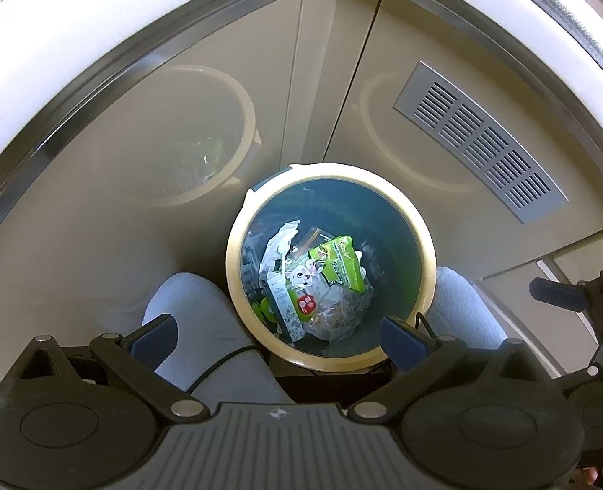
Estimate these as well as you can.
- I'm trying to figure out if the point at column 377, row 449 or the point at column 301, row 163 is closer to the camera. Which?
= point at column 377, row 449
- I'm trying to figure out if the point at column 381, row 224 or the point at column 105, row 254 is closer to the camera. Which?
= point at column 105, row 254
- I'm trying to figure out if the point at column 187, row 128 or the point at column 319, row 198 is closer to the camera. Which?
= point at column 187, row 128
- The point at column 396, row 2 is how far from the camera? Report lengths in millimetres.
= 222
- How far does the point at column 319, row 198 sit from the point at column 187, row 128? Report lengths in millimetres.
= 293
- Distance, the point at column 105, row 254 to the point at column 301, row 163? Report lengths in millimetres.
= 431
